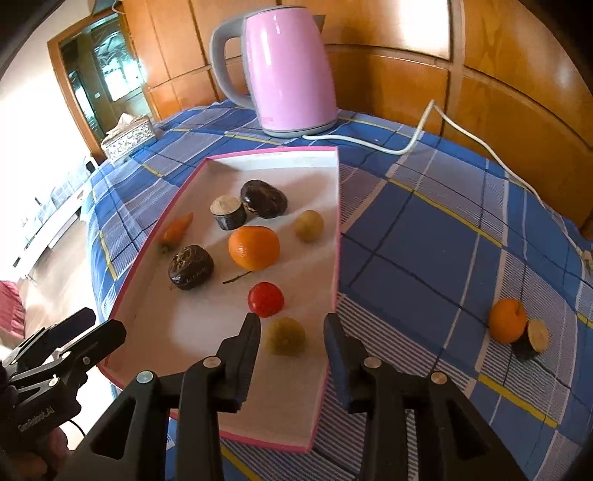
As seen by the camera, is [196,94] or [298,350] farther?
[196,94]

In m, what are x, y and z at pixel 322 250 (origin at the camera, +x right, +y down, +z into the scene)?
(0.027, -0.006, 0.195)

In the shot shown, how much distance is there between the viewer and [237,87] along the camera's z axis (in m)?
0.583

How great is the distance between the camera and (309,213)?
19.6 centimetres

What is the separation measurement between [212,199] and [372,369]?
26.0 centimetres

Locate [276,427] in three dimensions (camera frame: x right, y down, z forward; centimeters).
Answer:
(-1.0, 11.0, 11.9)

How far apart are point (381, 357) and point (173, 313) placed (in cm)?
17.4

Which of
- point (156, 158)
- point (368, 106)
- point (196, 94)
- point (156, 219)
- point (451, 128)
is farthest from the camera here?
point (196, 94)

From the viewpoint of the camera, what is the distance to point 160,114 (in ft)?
3.370

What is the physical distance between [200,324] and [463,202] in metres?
0.316

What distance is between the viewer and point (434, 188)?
23.5cm

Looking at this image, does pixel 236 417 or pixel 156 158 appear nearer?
pixel 236 417

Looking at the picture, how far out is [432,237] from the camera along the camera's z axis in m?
0.196

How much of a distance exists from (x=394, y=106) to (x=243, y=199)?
37.6 cm

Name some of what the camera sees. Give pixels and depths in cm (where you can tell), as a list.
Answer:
- yellow-green fruit (285,336): 13.7 cm
- pink-rimmed tray (334,207)
- tomato (266,299): 15.3 cm

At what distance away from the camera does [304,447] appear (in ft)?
0.293

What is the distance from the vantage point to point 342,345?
3.45 inches

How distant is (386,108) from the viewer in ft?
1.179
